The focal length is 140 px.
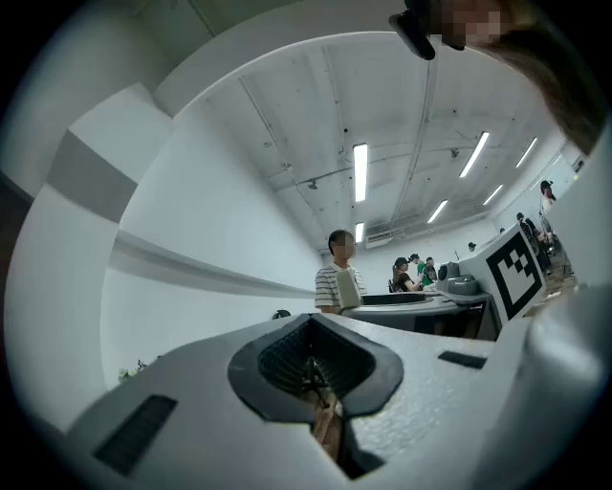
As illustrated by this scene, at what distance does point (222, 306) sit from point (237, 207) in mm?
934

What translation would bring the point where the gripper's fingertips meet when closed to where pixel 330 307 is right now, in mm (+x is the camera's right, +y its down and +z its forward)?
(148, 365, 777)

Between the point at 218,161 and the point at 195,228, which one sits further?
the point at 218,161

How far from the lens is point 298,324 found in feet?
0.30

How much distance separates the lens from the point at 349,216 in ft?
12.30

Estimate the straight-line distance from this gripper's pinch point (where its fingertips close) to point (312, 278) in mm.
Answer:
3220

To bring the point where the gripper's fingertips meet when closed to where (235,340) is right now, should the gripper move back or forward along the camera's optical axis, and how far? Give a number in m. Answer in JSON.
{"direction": "back", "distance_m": 0.045}

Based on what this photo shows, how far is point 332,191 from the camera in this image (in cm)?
290.0

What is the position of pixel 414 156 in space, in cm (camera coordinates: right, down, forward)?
(212.3, -171.2, 218.9)

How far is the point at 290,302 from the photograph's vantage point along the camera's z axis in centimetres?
220.9

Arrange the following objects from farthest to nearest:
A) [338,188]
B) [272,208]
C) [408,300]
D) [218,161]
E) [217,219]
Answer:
1. [338,188]
2. [272,208]
3. [218,161]
4. [217,219]
5. [408,300]

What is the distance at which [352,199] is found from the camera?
318.3 cm

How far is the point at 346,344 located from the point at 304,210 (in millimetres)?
3127

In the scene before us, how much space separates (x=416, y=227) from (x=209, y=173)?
5.48 metres

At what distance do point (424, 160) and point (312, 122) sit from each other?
2.43 m

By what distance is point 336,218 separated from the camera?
374.4 cm

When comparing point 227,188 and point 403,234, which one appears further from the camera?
point 403,234

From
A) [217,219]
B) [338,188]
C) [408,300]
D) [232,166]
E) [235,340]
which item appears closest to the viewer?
[235,340]

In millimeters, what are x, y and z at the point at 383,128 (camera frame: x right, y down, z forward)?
(1221, -1811, 1757)

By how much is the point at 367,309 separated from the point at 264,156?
2279 mm

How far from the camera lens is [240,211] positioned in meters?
1.38

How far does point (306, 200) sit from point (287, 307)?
1897mm

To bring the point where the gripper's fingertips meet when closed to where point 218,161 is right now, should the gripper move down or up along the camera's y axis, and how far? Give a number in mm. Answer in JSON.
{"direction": "up", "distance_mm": 857}

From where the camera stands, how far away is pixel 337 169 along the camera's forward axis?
2.37m

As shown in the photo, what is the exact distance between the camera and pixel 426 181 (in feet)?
9.11

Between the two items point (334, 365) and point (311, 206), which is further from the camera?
point (311, 206)

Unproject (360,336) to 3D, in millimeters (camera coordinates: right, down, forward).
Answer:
(29, 50, 67)
